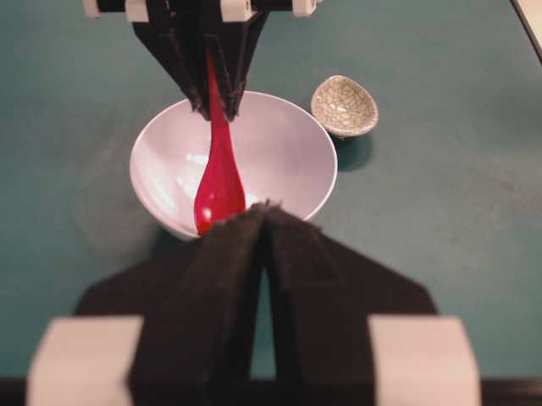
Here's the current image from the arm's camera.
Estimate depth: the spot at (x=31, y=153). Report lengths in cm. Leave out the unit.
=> 45.1
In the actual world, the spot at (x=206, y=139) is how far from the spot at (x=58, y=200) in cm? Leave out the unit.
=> 12.5
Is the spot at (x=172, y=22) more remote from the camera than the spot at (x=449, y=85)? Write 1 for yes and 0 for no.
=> 0
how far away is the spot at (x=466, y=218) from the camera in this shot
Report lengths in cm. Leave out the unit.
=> 42.4
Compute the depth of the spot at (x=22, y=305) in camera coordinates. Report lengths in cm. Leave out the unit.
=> 36.3
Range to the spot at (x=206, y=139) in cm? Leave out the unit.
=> 42.5
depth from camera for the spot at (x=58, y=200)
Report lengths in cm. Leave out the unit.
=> 42.0
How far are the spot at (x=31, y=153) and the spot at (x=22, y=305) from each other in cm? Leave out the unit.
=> 14.5
